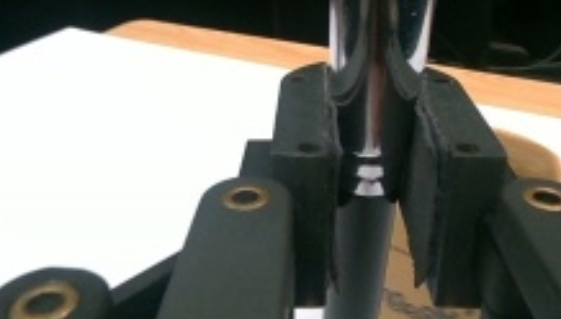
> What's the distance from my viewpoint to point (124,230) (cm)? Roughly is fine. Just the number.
33
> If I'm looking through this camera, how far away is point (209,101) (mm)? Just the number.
462
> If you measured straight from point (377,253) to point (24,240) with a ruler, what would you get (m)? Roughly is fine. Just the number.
0.28
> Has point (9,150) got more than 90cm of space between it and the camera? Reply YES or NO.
NO
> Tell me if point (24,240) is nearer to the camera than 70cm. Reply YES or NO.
YES
